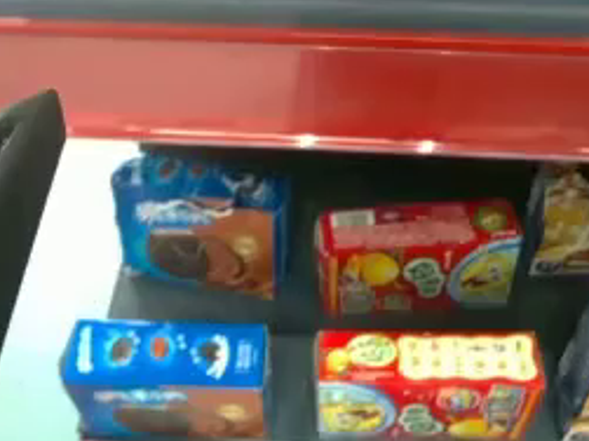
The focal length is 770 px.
**If a hook dragged the cracker box near 407,383 horizontally until it lined up with the picture's centre, would it move right or left?
Options: left | right**
left

**Pushing it away from the image centre, which direction does the cracker box near 407,383 go: left or right?
Options: right | left**
right

